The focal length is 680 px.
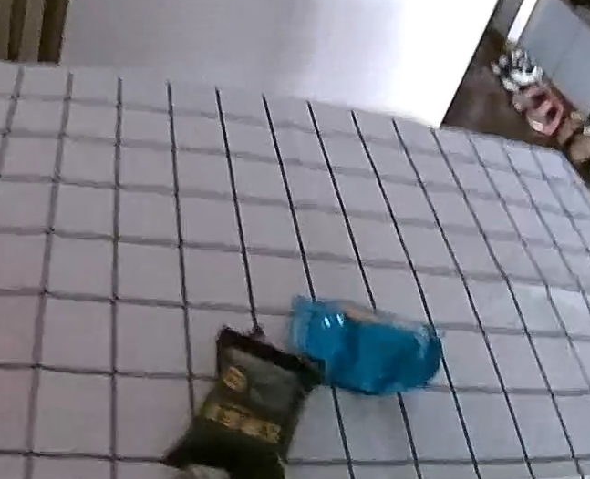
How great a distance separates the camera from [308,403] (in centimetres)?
33.7

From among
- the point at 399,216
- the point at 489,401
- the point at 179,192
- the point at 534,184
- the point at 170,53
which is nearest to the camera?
the point at 489,401

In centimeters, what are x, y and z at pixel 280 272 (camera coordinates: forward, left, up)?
(39.8, 0.8, -1.9)

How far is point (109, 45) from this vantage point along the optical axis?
1130 mm

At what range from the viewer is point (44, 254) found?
1.167ft

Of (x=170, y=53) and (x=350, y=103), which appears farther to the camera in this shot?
(x=350, y=103)

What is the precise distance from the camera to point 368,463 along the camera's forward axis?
32.1 centimetres

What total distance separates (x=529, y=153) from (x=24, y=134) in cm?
44.4

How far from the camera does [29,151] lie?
1.352 ft

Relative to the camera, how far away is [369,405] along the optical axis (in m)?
0.348

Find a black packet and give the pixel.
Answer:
[247,411]

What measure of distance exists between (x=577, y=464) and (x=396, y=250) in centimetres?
17.9

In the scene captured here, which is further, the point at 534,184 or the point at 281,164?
the point at 534,184

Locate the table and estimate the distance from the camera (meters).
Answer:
(110,206), 0.397 meters

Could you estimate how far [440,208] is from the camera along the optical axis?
50.1 centimetres

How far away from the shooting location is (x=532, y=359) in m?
0.416

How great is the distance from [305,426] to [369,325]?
5.9 centimetres

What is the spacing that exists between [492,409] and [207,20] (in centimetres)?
94.3

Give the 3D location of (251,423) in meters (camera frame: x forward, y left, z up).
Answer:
(0.289, 0.018, -0.080)

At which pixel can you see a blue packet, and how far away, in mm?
[361,347], 333 mm
